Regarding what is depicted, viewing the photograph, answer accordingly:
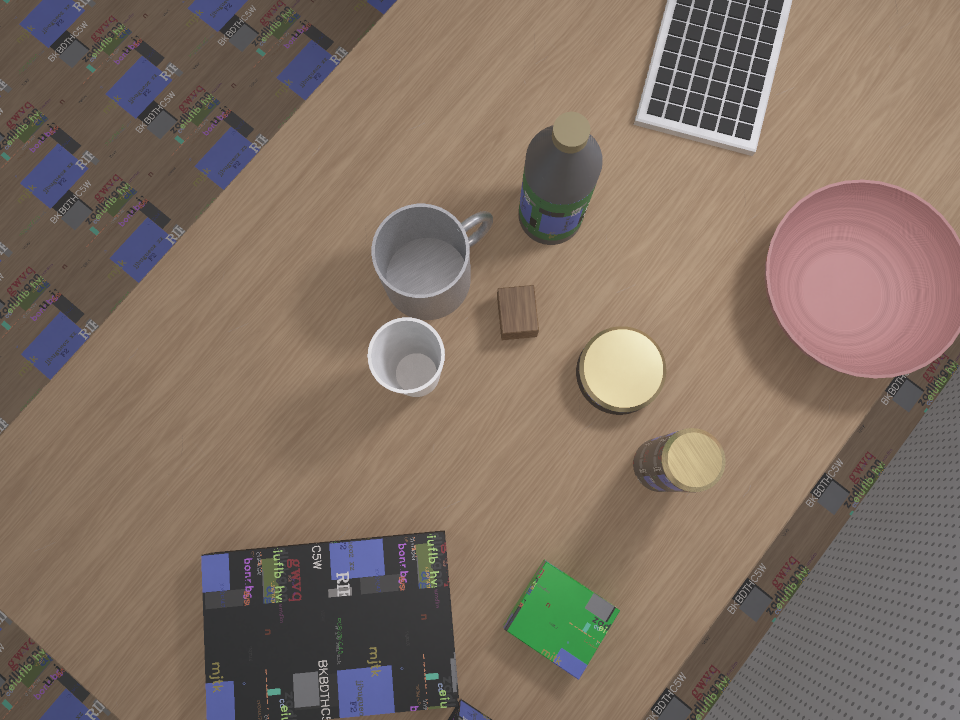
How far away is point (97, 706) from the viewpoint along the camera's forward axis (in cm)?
147.3

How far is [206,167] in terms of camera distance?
5.407 ft

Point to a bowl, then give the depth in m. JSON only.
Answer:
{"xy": [865, 279], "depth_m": 0.809}

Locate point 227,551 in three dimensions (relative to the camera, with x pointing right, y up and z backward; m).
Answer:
(-0.244, -0.185, -0.759)

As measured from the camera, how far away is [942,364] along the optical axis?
157.6 cm

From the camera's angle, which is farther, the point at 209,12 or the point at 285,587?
the point at 209,12

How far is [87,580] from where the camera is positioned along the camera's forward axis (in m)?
0.765

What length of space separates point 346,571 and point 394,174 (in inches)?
16.06

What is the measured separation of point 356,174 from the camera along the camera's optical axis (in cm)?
83.3

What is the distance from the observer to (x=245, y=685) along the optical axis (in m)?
0.721

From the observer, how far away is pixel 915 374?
61.93 inches

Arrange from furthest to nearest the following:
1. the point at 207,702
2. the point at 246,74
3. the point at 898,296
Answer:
1. the point at 246,74
2. the point at 898,296
3. the point at 207,702

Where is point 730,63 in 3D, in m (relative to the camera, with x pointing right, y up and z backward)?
(0.266, 0.315, -0.835)

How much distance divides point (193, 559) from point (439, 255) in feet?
1.273

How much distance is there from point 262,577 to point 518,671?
0.848 feet

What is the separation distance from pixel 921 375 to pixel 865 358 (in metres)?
0.940

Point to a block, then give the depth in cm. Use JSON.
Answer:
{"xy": [517, 312], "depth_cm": 77.3}

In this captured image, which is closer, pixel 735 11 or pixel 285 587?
pixel 285 587

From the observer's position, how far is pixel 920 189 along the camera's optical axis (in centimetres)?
82.9
